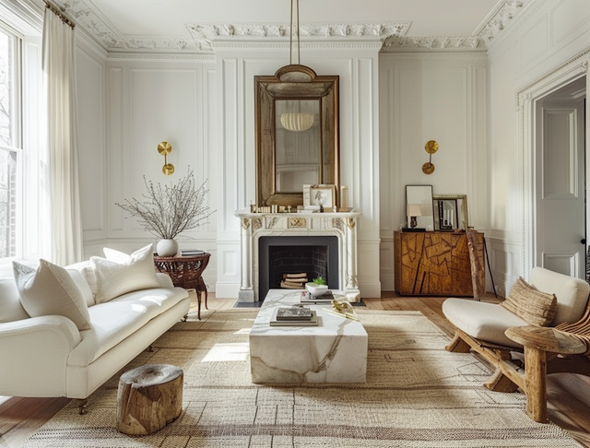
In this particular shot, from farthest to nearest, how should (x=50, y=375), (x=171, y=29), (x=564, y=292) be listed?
(x=171, y=29) → (x=564, y=292) → (x=50, y=375)

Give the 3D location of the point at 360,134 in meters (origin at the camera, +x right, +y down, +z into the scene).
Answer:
(0.86, -1.18, 5.06)

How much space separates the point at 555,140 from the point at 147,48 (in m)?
5.34

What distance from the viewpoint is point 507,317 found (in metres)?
2.59

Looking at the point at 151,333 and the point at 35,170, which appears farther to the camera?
the point at 35,170

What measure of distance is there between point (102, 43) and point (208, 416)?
5143 mm

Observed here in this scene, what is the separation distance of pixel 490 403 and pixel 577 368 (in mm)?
539

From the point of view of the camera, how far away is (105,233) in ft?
17.7

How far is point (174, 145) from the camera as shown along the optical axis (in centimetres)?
547

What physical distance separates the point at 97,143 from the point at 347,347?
449 centimetres

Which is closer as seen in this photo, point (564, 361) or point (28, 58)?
point (564, 361)

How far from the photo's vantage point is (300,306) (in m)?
3.01

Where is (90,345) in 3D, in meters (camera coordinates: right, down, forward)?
(-1.11, 0.66, 2.10)

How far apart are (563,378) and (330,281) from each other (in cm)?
276

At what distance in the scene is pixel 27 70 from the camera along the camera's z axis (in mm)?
4055

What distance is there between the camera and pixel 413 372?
261cm

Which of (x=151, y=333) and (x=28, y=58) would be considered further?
(x=28, y=58)

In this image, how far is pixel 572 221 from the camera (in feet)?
14.5

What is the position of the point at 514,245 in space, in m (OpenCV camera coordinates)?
(2.71, 0.27, 4.76)

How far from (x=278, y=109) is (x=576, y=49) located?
3180mm

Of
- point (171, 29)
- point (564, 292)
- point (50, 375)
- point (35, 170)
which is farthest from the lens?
point (171, 29)

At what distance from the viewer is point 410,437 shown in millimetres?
1854

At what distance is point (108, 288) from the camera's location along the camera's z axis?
310 cm
